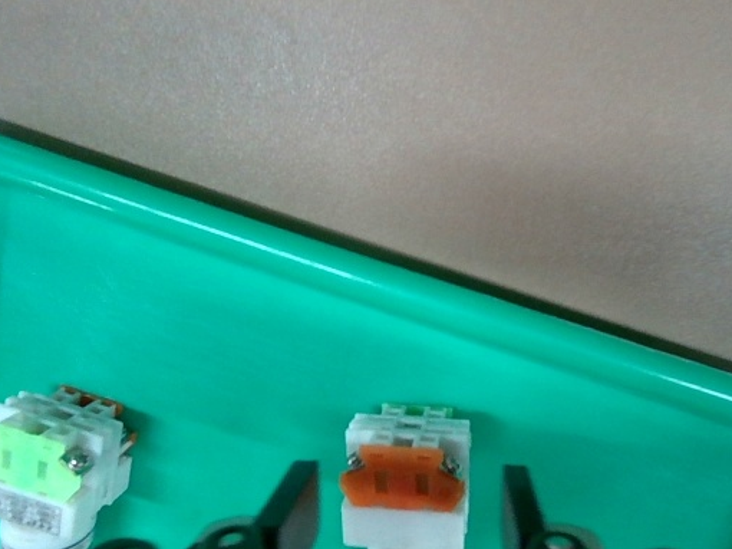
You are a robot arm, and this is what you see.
1. how far forward must the claw go to be level with the green tray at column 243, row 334
Report lengths in cm.
2.6 cm
2. Sideways distance, fingertips to the green tray? Report lengths in cm.
5.7 cm to the left
